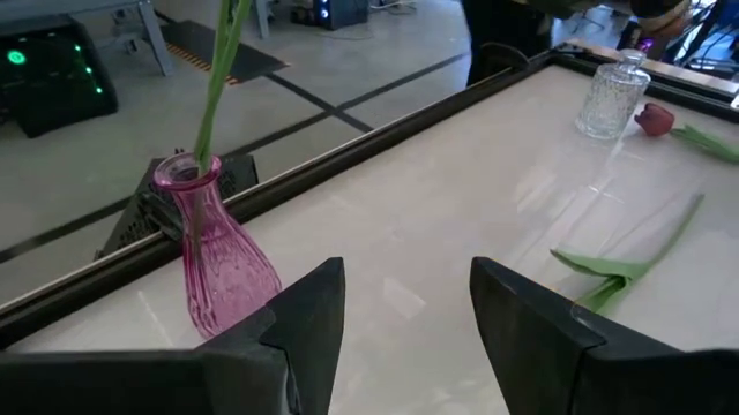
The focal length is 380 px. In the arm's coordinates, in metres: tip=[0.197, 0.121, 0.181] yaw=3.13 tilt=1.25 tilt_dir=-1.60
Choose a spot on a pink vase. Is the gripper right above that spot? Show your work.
Pink vase: at (217, 259)
Spot straight below the gripper: below the picture
Offset right in the picture ≈ -0.107 m
Offset up in the picture ≈ 0.099 m
Picture right, in the arm's axes = (cos(yaw), sin(yaw)) = (cos(3.13), sin(3.13)) = (-1.000, 0.012)
Picture up, in the arm's axes = (-sin(yaw), cos(yaw)) = (-0.012, -1.000)
Move = offset right × picture right + offset up × picture up = -0.107 × (-1.000, 0.012) + 0.099 × (-0.012, -1.000) = (0.106, -0.100) m
Goal = tip + move = (0.197, 0.121) + (0.106, -0.100) = (0.303, 0.021) m
Length of the move = √(0.106² + (-0.100)²) = 0.146 m
Lined up (within 0.02 m)? 0.146 ≥ 0.02, so no
